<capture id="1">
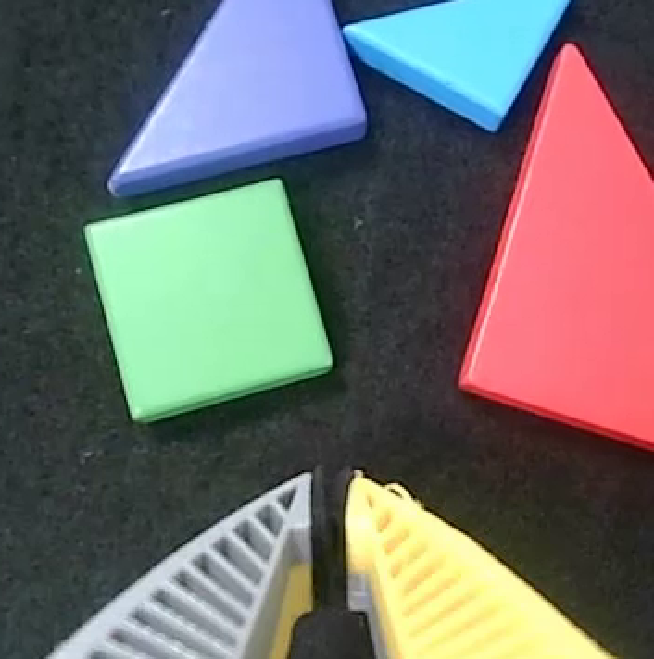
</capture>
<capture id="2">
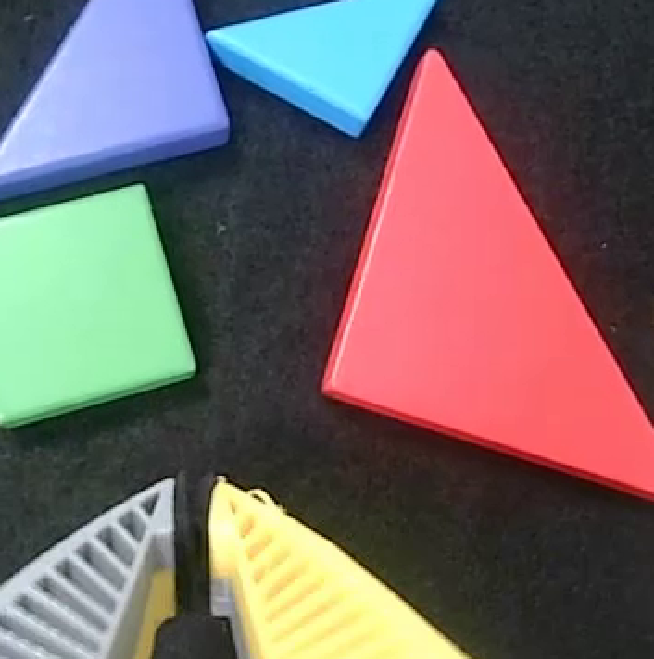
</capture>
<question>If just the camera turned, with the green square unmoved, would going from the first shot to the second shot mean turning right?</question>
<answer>yes</answer>
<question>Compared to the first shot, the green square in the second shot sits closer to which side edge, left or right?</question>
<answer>left</answer>
